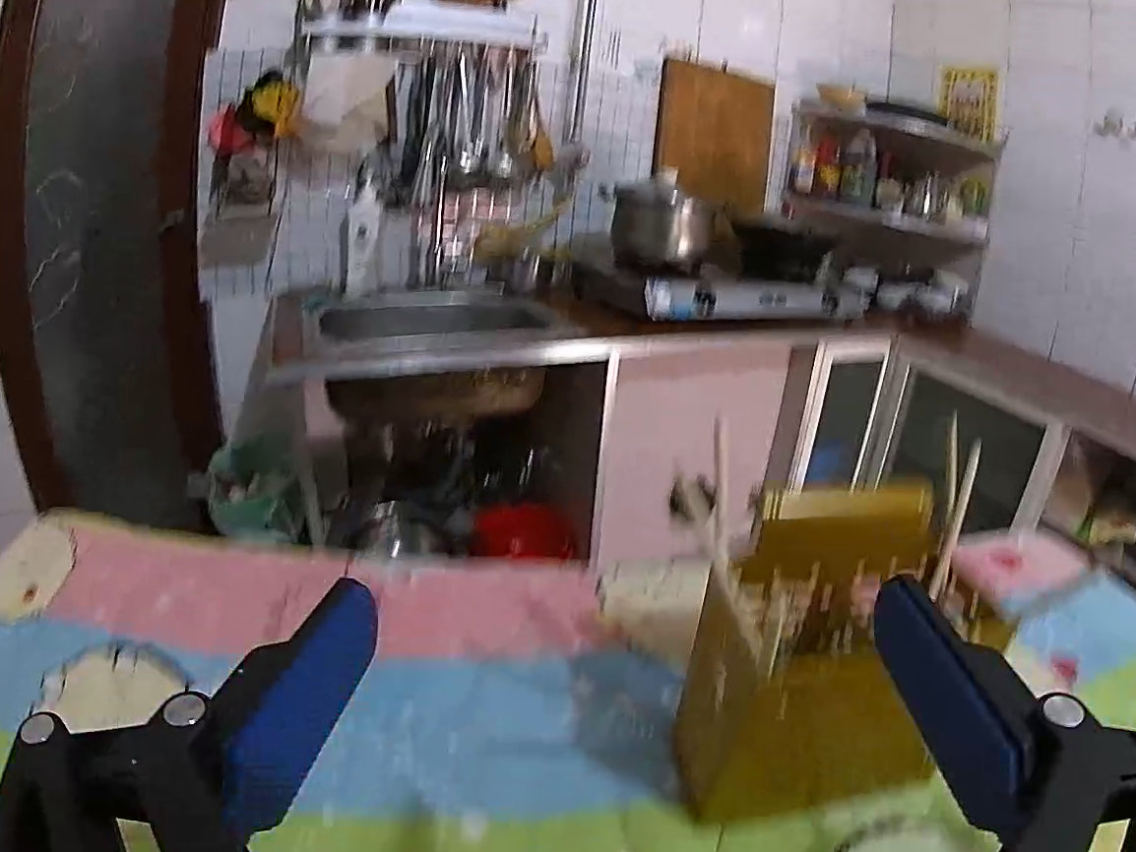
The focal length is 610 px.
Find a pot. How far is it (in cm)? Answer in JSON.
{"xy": [662, 224], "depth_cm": 129.2}
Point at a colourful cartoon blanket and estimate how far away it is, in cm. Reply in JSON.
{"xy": [487, 851], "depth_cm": 23.5}
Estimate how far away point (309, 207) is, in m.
1.23
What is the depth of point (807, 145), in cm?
184.0
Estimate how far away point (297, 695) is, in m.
0.07
